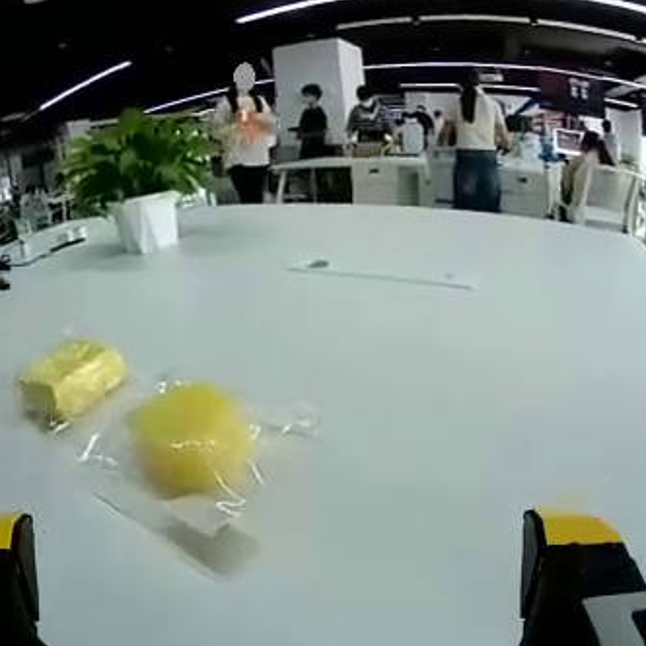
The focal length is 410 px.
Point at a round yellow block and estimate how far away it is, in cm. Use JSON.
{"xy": [191, 432], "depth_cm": 25.2}
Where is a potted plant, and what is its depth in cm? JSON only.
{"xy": [131, 170], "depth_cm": 76.4}
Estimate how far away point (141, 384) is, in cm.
37.9
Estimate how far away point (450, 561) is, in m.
0.18
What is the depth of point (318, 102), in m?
4.48
